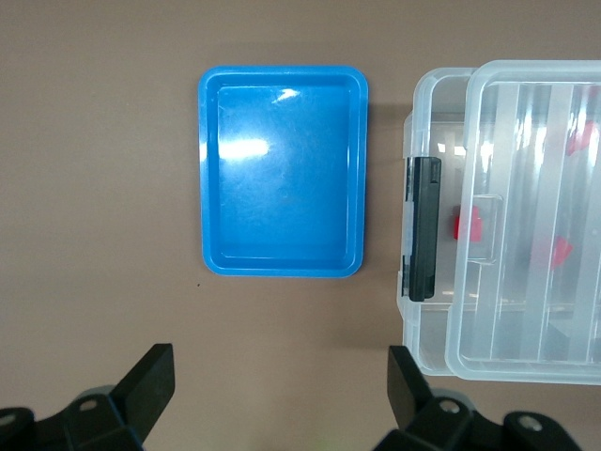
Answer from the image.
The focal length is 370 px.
> Check the photo: how much farther is the blue tray located at (213, 168) than the latch located at (422, 229), in cm? Answer in JSON.
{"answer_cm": 15.7}
> Check the photo: how much farther is pixel (267, 241) than the box located at (428, 358), in cm? Answer in JSON.
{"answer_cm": 13.0}
> Check the photo: how much farther is pixel (217, 186) than pixel (116, 424), in cm? Answer in JSON.
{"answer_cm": 51.0}
> camera to pixel (181, 183) distance pls
I need it in cm. Answer in JSON.
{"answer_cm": 61.5}
> How far off is the box located at (428, 358) from the latch located at (422, 229), in cm? Answer in JSON.
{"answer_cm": 18.6}
> From where this photo was taken, how far away is pixel (459, 169), in cm? Answer in JSON.
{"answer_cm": 59.4}
> What's the distance to pixel (185, 427) from the camera position, in cm? Answer in JSON.
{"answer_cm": 68.2}
